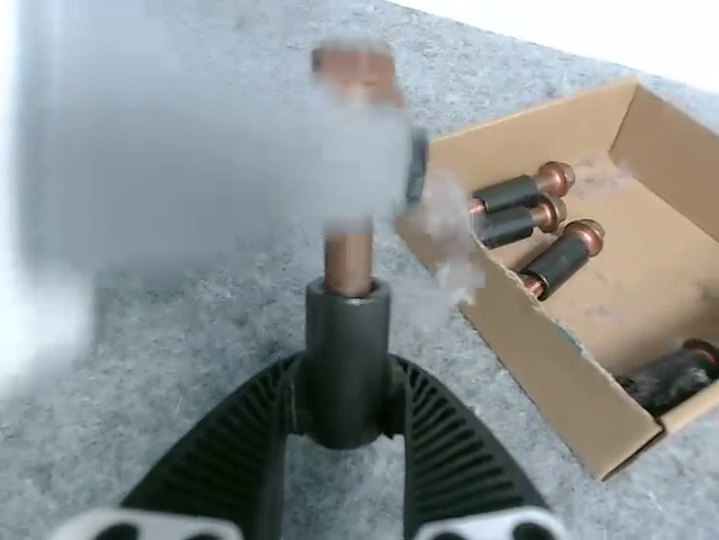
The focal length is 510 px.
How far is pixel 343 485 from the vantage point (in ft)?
0.610

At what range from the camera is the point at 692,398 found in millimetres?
163

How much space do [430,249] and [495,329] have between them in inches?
2.04

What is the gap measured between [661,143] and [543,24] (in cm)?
19.2

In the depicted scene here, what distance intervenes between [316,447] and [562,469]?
3.75 inches

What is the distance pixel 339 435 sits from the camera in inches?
4.50

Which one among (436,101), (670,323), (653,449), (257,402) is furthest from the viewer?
(436,101)

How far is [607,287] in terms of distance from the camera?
0.844 ft

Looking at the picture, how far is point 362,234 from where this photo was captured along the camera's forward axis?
106 millimetres

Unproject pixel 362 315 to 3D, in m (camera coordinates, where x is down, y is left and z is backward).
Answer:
(0.010, 0.002, -0.108)

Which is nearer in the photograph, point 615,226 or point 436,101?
point 615,226

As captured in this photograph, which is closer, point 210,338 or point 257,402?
point 257,402

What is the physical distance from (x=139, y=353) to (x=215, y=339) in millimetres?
31

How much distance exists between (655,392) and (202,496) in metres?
0.170

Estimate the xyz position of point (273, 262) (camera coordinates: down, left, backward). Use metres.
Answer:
(-0.004, 0.050, -0.252)

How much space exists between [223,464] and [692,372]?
179 mm

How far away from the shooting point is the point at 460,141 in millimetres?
249

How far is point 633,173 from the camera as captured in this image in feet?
1.036

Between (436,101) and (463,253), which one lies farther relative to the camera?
(436,101)

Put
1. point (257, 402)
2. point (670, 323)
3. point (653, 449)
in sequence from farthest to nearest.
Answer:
1. point (670, 323)
2. point (653, 449)
3. point (257, 402)

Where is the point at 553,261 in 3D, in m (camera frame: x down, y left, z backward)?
(-0.004, -0.087, -0.245)

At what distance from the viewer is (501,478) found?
0.281 ft

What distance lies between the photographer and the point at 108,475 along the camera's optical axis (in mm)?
182
